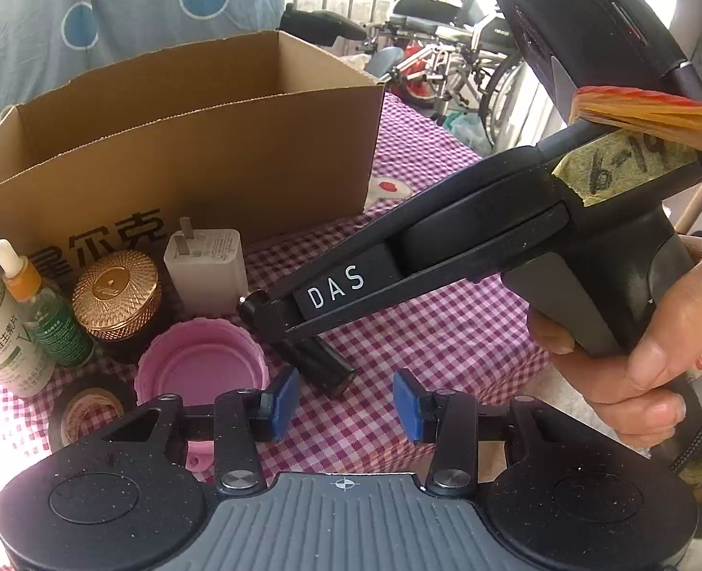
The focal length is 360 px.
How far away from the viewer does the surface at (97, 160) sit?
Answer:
From the viewpoint of this photo, the surface at (97, 160) is 14.3 cm away.
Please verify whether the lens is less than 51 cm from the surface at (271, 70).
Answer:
yes
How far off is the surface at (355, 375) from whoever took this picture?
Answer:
From the viewpoint of this photo, the surface at (355, 375) is 19.0 cm away.
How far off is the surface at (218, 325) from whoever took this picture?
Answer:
In this image, the depth of the surface at (218, 325) is roughly 17.5 cm.
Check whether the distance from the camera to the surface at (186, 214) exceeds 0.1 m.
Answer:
yes
